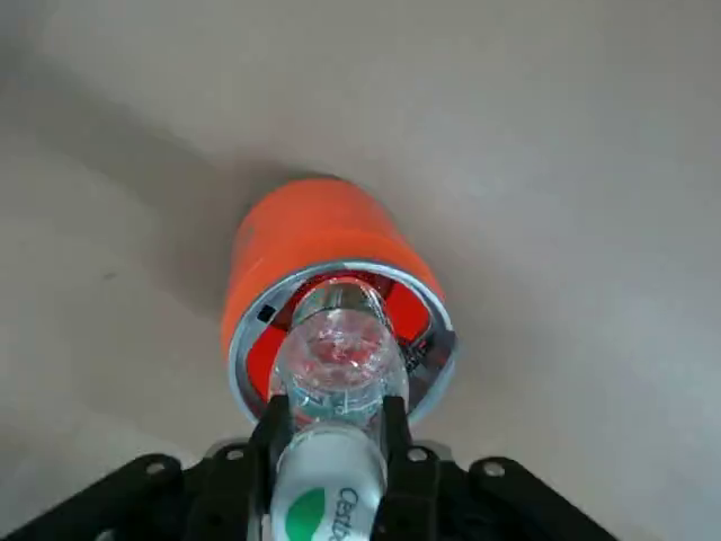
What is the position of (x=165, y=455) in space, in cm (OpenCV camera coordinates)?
(-4.9, 4.5, 10.8)

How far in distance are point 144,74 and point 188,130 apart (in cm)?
5.8

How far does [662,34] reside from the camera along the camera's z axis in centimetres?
46.1

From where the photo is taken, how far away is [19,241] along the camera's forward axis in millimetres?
431

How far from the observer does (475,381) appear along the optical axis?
61.7 centimetres

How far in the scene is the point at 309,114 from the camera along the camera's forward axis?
17.07 inches

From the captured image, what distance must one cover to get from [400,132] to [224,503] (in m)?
0.425

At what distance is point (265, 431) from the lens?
124mm

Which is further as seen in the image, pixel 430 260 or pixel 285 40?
pixel 430 260

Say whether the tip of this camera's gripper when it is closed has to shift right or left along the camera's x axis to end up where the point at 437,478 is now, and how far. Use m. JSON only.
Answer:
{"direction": "right", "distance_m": 0.026}

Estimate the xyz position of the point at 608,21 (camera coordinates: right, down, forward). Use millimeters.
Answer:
(254, -263, 447)

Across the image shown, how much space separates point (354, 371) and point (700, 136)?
57.1 cm

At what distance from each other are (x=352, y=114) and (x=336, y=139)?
29 mm

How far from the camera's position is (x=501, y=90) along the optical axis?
0.457 m

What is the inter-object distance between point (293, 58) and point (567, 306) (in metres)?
0.459

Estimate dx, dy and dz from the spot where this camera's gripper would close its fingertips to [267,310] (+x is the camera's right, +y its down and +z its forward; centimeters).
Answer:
(-5.5, -2.8, 13.8)

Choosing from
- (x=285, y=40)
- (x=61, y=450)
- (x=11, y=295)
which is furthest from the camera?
(x=61, y=450)

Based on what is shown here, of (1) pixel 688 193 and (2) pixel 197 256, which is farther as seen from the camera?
(1) pixel 688 193

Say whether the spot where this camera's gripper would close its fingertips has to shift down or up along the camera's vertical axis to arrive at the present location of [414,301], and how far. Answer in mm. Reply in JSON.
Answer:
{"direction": "up", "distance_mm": 34}

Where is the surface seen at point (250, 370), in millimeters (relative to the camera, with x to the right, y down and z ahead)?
(-81, 67, 315)

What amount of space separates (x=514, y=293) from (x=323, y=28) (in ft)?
1.249

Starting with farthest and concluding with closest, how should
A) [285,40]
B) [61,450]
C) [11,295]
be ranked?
1. [61,450]
2. [11,295]
3. [285,40]

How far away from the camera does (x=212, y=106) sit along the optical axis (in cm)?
41.4

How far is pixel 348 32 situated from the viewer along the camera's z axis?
0.409 metres

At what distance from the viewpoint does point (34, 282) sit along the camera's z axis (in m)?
0.451

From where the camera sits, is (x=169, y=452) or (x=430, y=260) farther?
(x=169, y=452)

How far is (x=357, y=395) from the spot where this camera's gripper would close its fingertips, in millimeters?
11
